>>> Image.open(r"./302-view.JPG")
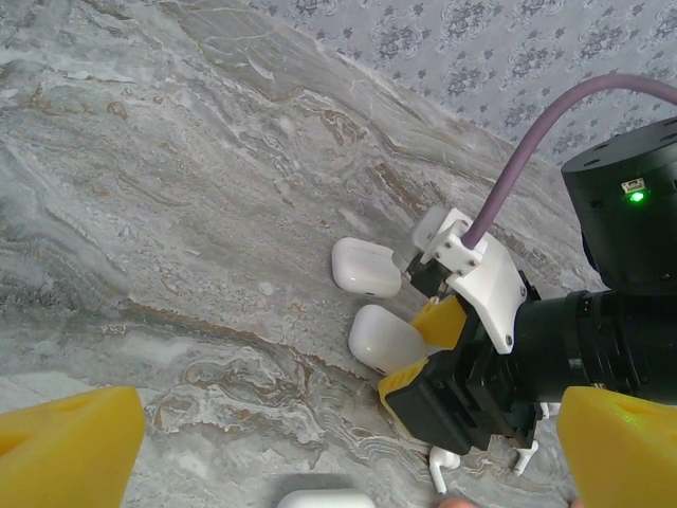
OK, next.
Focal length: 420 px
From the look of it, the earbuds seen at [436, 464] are 278 mm from the camera.
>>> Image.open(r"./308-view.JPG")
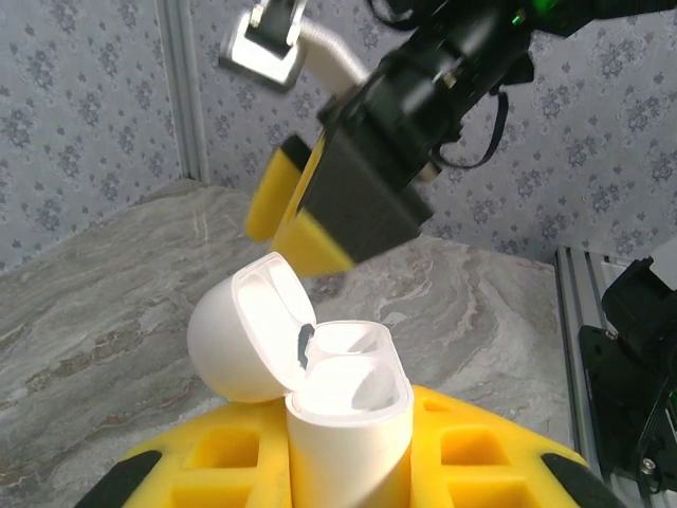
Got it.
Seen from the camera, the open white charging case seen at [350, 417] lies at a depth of 59 mm.
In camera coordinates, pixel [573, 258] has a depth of 650 mm.
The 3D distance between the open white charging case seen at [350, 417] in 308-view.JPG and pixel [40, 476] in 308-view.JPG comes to 396 mm.
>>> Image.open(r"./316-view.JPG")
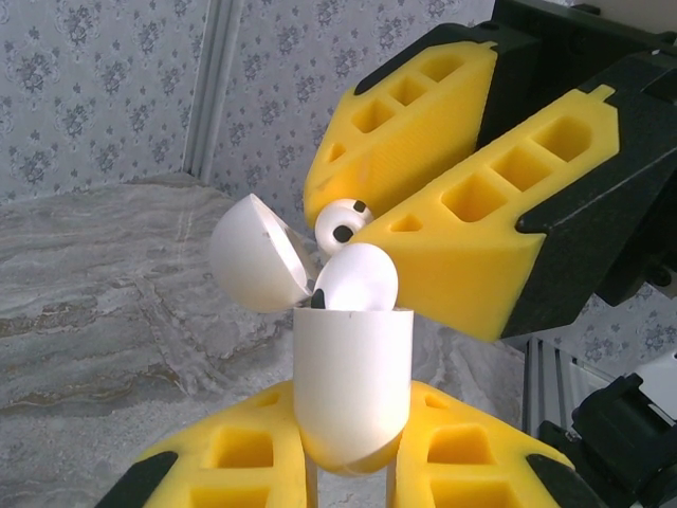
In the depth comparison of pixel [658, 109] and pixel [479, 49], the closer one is pixel [658, 109].
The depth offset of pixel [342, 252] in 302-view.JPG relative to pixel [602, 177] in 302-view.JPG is 153 mm.
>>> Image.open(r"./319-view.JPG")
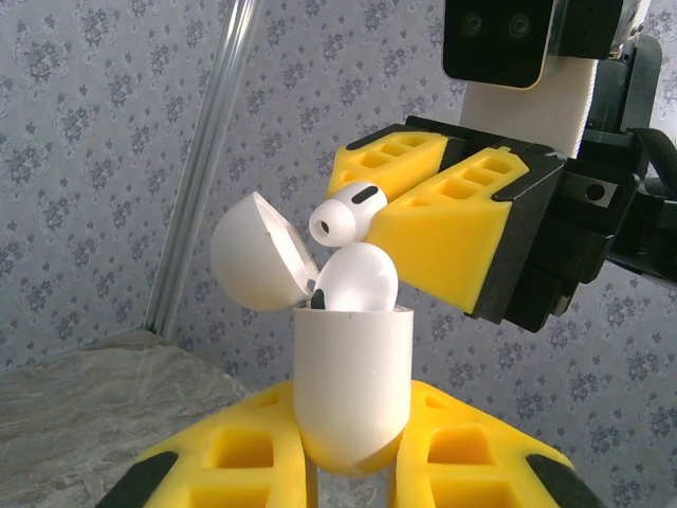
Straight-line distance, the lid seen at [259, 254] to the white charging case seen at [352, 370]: 30 mm.
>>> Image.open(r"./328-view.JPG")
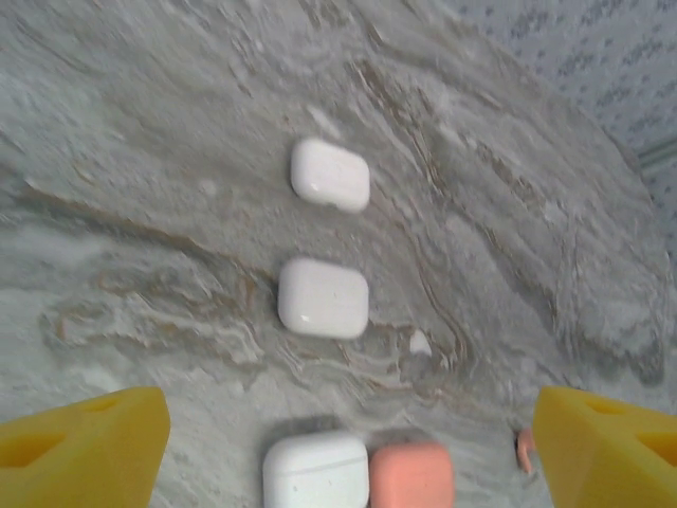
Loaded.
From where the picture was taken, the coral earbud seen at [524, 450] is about 318 mm away.
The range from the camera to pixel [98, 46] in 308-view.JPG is 625 mm.
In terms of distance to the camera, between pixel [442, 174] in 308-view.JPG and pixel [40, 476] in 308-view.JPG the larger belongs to pixel [442, 174] in 308-view.JPG.
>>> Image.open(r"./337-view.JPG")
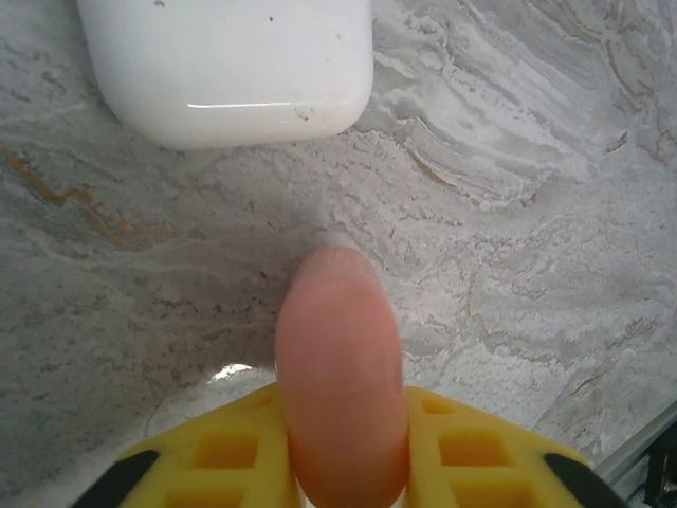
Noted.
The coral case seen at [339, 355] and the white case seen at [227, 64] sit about 60 mm from each other.
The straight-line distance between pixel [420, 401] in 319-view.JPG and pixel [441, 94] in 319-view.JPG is 677 mm.
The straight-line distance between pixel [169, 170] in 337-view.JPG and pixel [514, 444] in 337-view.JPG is 83 mm.
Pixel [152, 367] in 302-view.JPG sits 223 mm from the camera.
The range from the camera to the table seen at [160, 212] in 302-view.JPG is 270 mm.
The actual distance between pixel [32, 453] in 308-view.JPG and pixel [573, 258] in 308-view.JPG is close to 719 mm.
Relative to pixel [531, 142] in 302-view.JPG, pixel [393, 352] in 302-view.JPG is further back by 106 mm.
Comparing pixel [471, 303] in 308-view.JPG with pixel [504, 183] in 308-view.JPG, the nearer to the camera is pixel [471, 303] in 308-view.JPG.
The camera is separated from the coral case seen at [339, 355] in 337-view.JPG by 62 mm.
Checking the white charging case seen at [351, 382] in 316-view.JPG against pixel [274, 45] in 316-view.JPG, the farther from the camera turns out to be pixel [274, 45] in 316-view.JPG.
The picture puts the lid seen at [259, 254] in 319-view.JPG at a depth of 81 mm.
